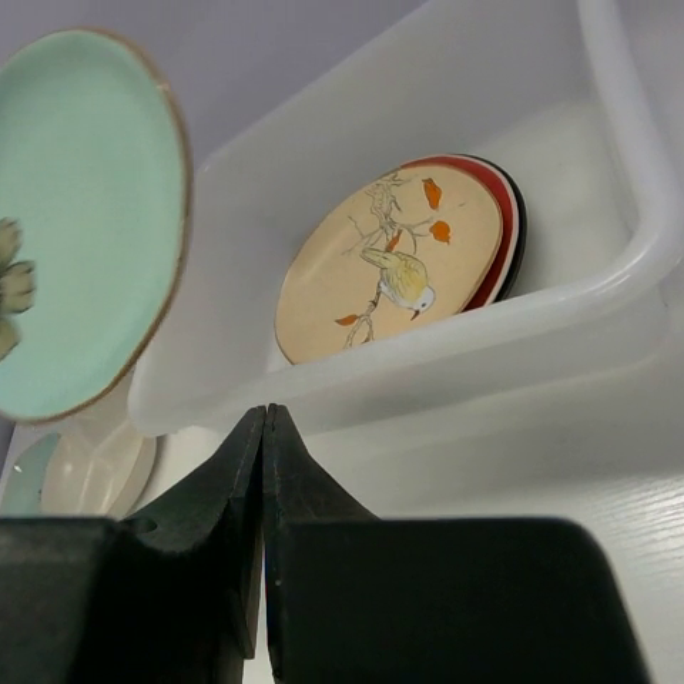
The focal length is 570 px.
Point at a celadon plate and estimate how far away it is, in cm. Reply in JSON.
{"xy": [71, 153], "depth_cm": 29.7}
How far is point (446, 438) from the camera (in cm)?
37.9
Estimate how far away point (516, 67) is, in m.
0.430
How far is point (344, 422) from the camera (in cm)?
43.3
